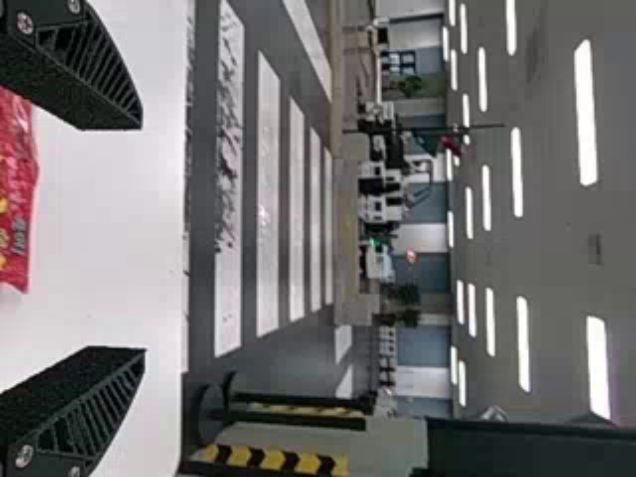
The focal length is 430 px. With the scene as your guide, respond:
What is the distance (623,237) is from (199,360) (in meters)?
3.19

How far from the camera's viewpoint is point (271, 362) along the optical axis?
358.3 cm

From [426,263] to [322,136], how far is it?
32.694 feet

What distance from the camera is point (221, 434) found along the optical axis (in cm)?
255.1

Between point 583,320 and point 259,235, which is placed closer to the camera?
point 259,235

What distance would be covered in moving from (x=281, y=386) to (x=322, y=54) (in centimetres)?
454.3

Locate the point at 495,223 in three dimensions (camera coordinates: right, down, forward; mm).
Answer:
(3188, -268, 7878)

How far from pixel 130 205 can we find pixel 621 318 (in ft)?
12.65

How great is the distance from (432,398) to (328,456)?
44.138 feet

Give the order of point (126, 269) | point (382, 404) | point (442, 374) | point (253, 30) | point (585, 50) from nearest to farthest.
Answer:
point (126, 269) → point (253, 30) → point (585, 50) → point (382, 404) → point (442, 374)

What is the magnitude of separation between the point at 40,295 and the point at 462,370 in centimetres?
1299.7

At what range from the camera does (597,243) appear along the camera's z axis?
374.4 cm

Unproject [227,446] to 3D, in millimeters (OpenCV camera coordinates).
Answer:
(-506, 1160, 2382)

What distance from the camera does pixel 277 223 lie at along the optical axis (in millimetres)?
3809

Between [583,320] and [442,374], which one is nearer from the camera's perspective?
[583,320]

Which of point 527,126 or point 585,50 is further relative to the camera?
point 527,126

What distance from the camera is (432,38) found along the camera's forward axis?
14.70m

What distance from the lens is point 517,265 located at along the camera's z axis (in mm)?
6447

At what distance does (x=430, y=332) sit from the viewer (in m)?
14.87

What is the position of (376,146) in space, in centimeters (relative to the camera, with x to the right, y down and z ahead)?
(123.6, -197.0, 924.5)

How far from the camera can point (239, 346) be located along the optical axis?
114.36 inches

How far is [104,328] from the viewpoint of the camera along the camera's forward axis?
51.3 centimetres

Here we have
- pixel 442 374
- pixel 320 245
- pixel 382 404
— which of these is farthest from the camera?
pixel 442 374
